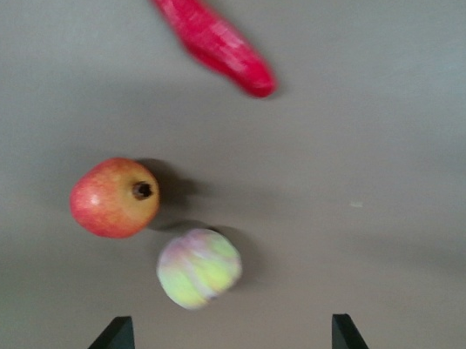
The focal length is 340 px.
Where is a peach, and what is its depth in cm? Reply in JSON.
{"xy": [199, 268], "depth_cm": 30.4}
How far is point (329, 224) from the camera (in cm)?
34.2
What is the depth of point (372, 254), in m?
0.346
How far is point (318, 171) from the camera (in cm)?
32.6
